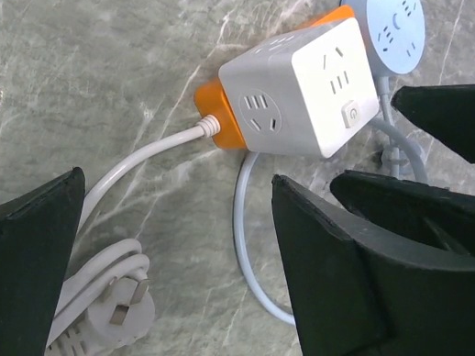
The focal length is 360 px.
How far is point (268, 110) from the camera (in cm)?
19.4
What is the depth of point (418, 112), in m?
0.204
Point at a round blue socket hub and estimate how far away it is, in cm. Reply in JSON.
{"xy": [385, 2], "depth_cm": 32.5}
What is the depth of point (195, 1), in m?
0.251
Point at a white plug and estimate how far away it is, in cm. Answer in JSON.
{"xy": [301, 92], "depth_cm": 17.3}
